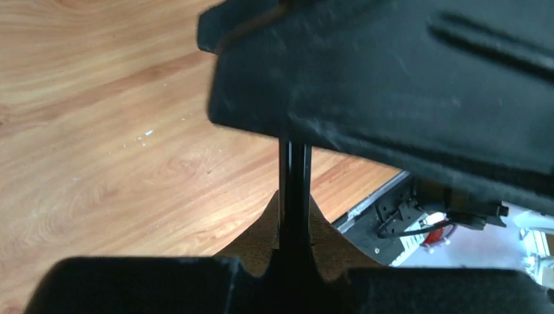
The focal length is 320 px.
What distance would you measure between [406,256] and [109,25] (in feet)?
1.685

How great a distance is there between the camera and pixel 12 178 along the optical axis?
0.298 meters

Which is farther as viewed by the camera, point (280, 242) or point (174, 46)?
point (174, 46)

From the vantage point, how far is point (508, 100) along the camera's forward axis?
5.3 cm

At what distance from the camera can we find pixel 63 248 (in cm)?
31.5

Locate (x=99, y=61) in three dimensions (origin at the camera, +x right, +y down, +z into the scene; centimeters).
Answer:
(-17.3, -9.3, 32.6)

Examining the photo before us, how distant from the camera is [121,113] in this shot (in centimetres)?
33.6

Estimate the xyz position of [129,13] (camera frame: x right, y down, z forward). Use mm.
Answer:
(-149, -146, 337)

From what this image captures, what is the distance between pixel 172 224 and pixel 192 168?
6.4 centimetres

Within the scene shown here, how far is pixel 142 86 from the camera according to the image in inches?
13.54

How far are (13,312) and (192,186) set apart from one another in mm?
188

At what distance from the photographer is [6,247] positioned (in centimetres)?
29.7

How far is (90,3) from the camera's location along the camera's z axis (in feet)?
1.057

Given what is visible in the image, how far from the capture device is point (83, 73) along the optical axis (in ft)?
1.051

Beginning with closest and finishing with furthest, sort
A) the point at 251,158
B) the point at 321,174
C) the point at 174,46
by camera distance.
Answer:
the point at 174,46, the point at 251,158, the point at 321,174

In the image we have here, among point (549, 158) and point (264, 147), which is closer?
point (549, 158)

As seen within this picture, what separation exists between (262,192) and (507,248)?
58.9 centimetres

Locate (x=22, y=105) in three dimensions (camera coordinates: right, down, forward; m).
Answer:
(-0.227, -0.046, 0.300)

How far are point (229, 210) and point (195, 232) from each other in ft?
0.149

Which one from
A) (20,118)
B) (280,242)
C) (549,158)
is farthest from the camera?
(20,118)

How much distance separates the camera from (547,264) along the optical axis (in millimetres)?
672

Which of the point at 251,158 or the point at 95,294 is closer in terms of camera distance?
the point at 95,294
